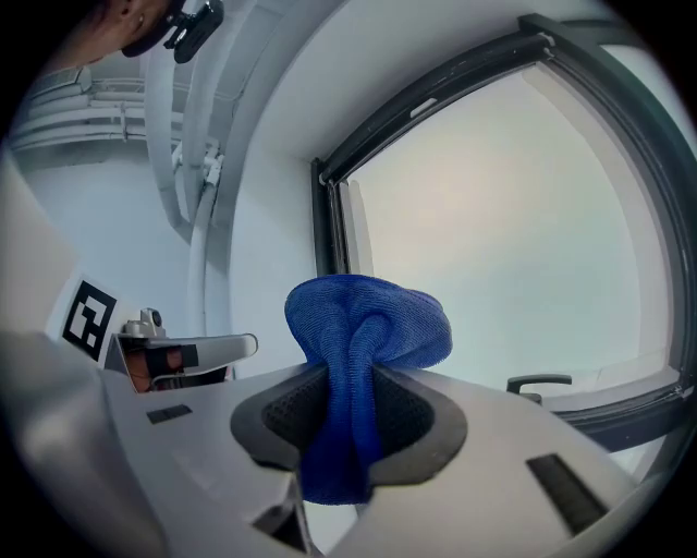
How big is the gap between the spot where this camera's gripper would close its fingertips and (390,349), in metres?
0.035

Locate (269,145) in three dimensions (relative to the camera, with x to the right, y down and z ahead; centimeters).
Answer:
(-29.4, -48.8, 47.1)

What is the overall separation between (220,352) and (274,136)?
670mm

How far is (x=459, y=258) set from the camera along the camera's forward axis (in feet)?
1.064

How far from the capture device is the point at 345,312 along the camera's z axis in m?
0.111

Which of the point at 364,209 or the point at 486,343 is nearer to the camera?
the point at 486,343

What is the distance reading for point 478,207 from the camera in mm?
288

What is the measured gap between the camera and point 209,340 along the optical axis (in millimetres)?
110

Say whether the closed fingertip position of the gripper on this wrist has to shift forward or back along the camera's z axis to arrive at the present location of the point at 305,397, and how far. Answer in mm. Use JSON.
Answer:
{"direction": "back", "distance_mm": 32}

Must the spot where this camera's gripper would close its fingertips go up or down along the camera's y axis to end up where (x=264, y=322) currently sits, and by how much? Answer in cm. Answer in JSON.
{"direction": "down", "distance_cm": 5.9}

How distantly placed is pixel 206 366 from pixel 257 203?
0.474 m

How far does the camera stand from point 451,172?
1.067 feet

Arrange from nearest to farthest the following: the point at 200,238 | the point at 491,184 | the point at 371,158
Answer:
the point at 491,184
the point at 371,158
the point at 200,238

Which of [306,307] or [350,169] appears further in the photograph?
[350,169]

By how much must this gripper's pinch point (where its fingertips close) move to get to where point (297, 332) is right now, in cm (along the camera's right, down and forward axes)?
(-3.1, -1.3, 0.7)

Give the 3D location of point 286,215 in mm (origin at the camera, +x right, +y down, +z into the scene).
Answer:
(-203, -204, 494)

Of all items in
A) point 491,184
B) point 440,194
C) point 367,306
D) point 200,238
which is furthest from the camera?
point 200,238

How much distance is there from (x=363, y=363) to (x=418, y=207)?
0.421 meters

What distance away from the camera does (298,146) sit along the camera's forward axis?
1.678ft

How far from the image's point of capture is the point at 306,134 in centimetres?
46.7

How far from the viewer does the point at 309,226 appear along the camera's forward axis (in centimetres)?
54.6

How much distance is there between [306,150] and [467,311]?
2.444 feet

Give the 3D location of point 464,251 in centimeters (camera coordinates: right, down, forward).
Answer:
(25.1, -6.0, 31.6)

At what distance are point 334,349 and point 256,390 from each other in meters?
0.054

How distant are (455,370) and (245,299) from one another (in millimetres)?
529

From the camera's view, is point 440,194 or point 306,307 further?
point 440,194

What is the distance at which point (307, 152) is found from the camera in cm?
54.5
